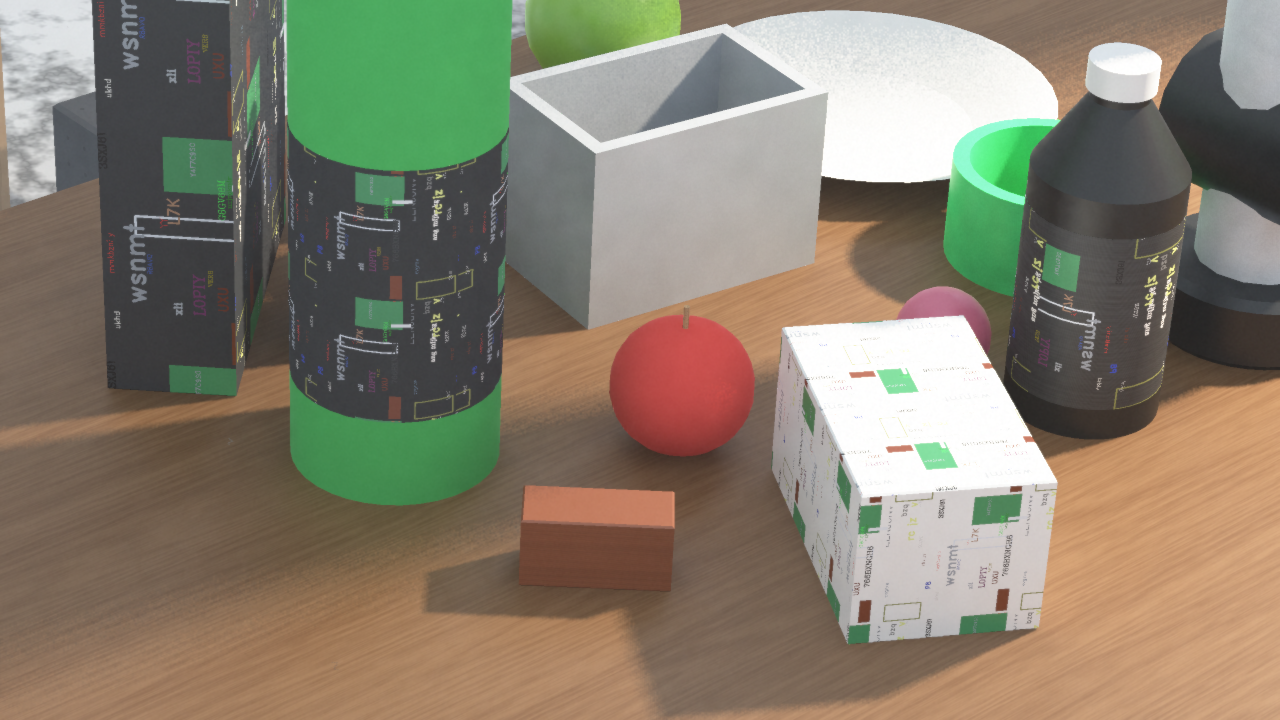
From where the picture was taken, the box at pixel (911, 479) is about 130 cm away.
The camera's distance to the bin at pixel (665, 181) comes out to 150 cm.
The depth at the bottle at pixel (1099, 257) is 141 cm.
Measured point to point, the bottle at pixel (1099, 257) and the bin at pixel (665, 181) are 20 cm apart.
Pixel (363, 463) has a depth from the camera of 138 cm.
